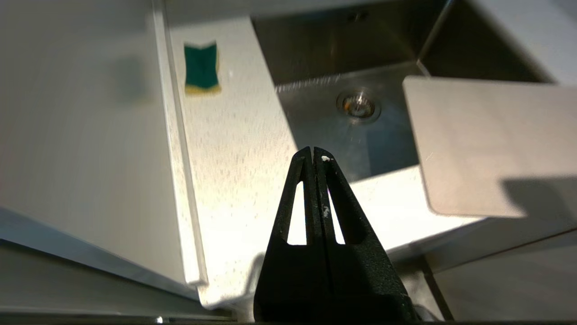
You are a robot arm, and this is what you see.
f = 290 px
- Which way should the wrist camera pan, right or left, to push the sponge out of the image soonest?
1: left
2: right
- 2
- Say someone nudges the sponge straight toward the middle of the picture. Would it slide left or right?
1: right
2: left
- 1
